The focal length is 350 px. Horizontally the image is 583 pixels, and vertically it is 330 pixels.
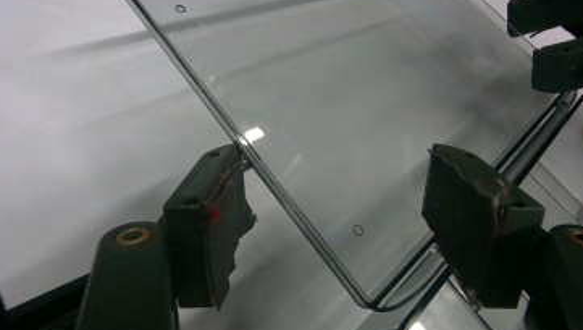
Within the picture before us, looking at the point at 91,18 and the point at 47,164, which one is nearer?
the point at 47,164

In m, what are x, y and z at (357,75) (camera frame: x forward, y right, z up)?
(0.191, 0.037, 0.050)

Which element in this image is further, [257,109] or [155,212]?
[257,109]

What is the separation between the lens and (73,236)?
0.11 metres

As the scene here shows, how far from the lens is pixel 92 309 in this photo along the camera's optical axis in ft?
0.17

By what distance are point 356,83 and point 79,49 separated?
129 mm

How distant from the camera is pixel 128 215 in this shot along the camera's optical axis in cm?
11.8

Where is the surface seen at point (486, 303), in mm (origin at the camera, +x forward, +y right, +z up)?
(70, 40, -28)

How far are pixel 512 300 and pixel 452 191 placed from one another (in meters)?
0.03

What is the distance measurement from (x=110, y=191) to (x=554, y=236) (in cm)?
12.3

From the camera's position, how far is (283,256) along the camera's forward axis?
0.13 metres

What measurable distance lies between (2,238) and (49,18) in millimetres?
96

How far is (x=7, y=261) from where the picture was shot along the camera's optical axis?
0.10 metres

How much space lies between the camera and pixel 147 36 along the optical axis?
0.16 metres

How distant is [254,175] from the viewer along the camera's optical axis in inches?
5.19

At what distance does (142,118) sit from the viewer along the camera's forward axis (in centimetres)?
13.7
